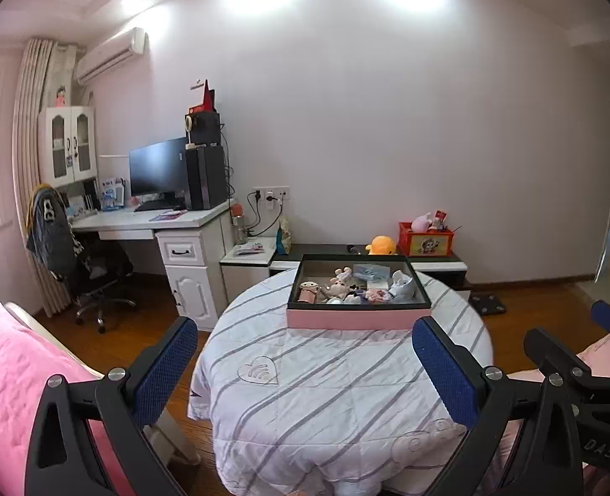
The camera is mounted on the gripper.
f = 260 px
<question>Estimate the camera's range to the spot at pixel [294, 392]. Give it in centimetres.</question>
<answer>Approx. 34.3 centimetres.</answer>
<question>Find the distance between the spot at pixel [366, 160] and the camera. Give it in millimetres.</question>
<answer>Approx. 1547 millimetres.</answer>
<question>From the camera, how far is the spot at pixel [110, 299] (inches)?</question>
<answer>Approx. 62.1 inches.</answer>
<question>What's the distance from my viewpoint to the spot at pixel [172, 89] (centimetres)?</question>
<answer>Approx. 147.4 centimetres.</answer>
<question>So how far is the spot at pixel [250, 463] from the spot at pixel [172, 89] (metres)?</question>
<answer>Approx. 2.118 metres.</answer>
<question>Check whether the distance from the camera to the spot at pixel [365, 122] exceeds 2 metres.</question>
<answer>Nope.</answer>
